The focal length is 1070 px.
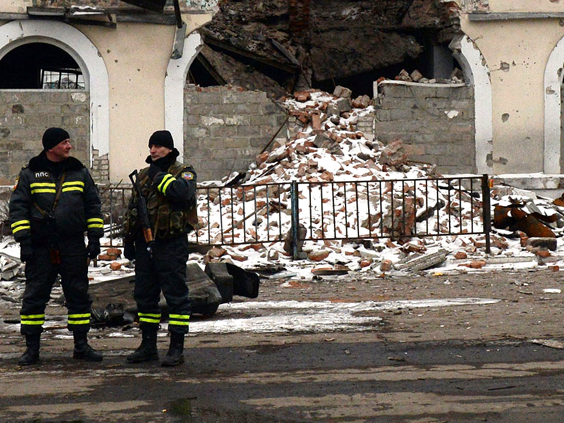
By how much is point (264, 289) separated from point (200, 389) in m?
5.22

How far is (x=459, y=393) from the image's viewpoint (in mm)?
7170

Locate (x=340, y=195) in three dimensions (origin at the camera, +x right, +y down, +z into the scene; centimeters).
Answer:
(84, -24, 1578)

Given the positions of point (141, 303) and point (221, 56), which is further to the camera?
point (221, 56)

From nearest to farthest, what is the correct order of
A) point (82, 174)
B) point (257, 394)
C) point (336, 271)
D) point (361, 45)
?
point (257, 394) → point (82, 174) → point (336, 271) → point (361, 45)

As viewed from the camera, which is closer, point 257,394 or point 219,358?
point 257,394

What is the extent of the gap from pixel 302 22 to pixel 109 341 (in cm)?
1128

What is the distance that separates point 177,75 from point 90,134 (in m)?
1.77

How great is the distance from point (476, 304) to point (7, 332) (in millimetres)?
4721

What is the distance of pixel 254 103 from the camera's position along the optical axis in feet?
60.3

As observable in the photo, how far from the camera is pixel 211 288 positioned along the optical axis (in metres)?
10.4

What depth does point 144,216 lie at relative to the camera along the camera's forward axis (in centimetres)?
834

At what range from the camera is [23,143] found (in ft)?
57.6

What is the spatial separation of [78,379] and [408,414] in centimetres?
246

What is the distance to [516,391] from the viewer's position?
7191 mm

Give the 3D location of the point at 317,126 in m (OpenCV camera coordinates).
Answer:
(0.61, -1.48, 18.57)

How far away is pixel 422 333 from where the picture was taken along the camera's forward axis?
9.56 metres

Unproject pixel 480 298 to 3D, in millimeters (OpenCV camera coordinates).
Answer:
(2096, 904, 11761)

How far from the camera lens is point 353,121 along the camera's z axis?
18742 mm

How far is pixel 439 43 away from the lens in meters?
20.0

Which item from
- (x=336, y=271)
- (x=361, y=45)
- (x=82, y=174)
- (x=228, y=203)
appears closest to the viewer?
(x=82, y=174)

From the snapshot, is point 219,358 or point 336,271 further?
point 336,271

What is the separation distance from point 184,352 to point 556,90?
12190 mm
